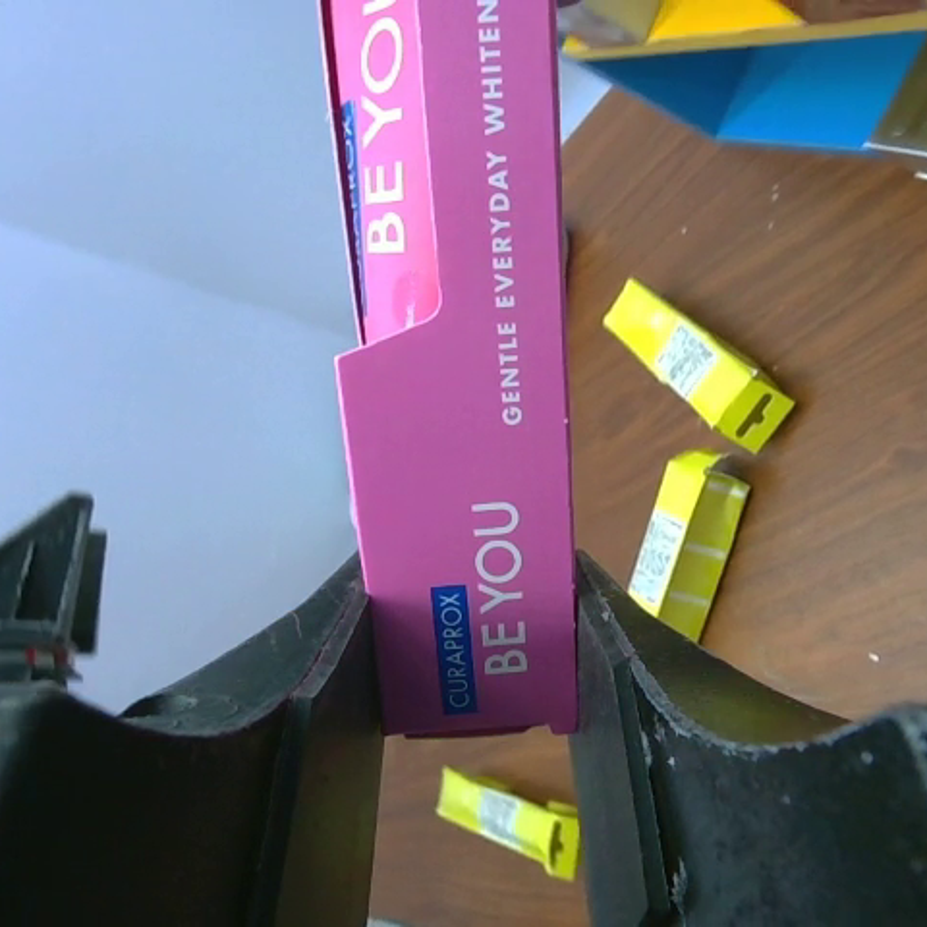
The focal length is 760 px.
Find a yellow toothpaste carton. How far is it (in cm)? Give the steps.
Position in the image: (729, 391)
Edges: (673, 389), (717, 340)
Apparent size = √((717 − 673)² + (389 − 340)²) = 66 px
Actual size ≈ 3.9 cm
Distance from the camera = focal length × actual size ÷ apparent size = 760 × 3.9 ÷ 66 = 44.9 cm
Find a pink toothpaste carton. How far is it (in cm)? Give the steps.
Position in the image: (441, 85)
Edges: (336, 369), (564, 361)
Apparent size = √((564 − 336)² + (369 − 361)²) = 228 px
Actual size ≈ 3.2 cm
Distance from the camera = focal length × actual size ÷ apparent size = 760 × 3.2 ÷ 228 = 10.7 cm
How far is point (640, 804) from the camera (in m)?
0.07
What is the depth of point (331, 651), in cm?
9.3
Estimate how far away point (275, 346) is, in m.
1.06
